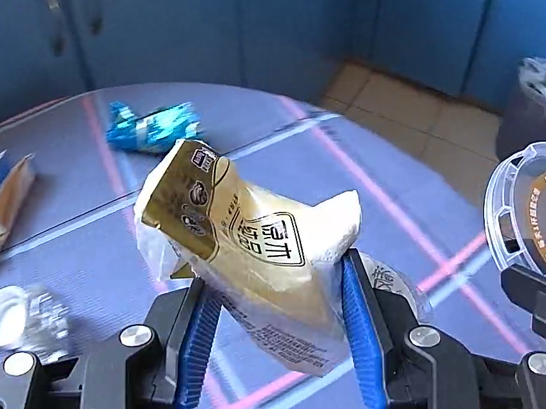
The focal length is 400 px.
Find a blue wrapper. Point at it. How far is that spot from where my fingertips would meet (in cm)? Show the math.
Where the fingertips would meet: at (279, 273), depth ≈ 13.1 cm
Blue wrapper: at (151, 134), depth ≈ 29.4 cm
Forward = object depth − fingertip depth = 29.4 − 13.1 = 16.3 cm
Right of the fingertips ≈ -9.9 cm
Down from the fingertips ≈ -6.1 cm
Total distance = √(forward² + right² + down²) = √(16.3² + (-9.9)² + (-6.1)²) = 20.0 cm
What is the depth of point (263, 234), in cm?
11.0
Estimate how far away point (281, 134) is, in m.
0.325
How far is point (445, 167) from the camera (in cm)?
116.4
